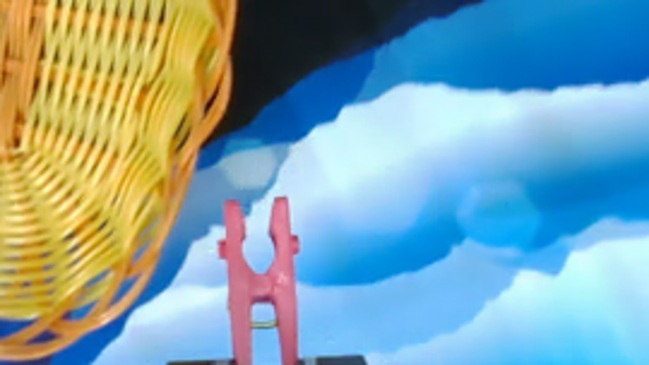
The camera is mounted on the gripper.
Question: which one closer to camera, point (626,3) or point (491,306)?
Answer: point (626,3)

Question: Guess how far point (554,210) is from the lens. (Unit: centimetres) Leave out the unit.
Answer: 34.4

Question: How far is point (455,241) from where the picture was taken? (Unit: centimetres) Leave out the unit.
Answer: 35.4

